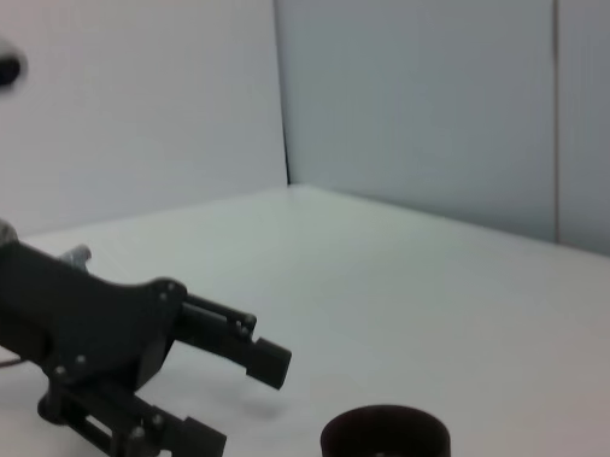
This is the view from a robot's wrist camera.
The spot at (563, 229) lies at roughly 640 millimetres from the camera.
The depth of the spot at (174, 176) is 856 millimetres.
From the viewpoint of this photo, the spot at (405, 433) is 331 millimetres away.
The camera sees the spot at (469, 320) at a depth of 470 millimetres.
